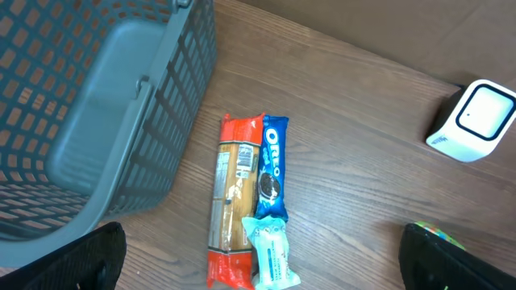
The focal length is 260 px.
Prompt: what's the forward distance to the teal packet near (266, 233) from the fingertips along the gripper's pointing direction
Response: 0.245 metres

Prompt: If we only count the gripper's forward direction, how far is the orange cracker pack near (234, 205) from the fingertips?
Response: 0.272 metres

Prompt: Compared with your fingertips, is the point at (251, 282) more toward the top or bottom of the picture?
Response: bottom

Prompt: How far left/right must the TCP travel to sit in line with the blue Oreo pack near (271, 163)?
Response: right: 0.022 metres

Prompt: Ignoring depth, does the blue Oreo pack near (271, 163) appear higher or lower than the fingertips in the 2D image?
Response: higher

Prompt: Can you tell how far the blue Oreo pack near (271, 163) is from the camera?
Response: 0.463 metres

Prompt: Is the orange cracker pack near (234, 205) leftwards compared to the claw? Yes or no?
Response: yes

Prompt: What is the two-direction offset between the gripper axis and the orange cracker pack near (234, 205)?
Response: left: 0.040 metres and down: 0.204 metres

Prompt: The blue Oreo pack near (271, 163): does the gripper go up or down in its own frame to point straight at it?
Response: down

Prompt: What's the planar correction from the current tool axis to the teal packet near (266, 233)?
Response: right: 0.012 metres and down: 0.240 metres

